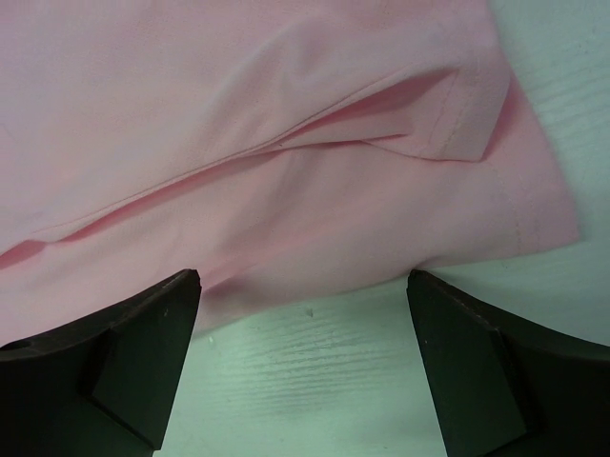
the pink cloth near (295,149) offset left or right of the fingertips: 0.1 inches left
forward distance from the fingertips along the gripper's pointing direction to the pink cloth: 1.6 inches
